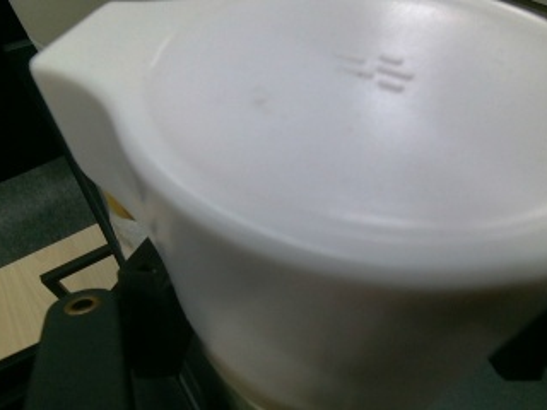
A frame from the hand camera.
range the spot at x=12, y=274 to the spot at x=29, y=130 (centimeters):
85.9
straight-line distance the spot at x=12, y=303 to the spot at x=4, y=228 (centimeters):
99.7
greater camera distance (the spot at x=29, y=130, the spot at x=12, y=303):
spot at x=29, y=130
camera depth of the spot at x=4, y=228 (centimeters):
128.7
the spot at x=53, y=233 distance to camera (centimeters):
128.4
